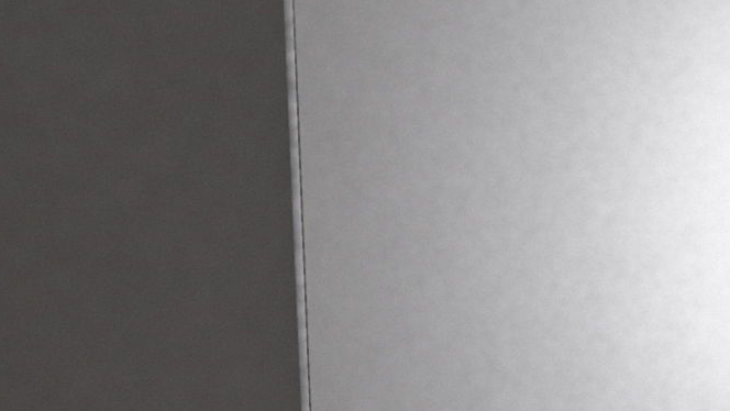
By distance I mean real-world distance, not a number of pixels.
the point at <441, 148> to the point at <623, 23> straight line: 7.6 cm
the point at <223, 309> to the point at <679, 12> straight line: 19.6 cm
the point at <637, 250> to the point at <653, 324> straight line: 3.0 cm
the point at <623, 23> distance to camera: 31.1 cm
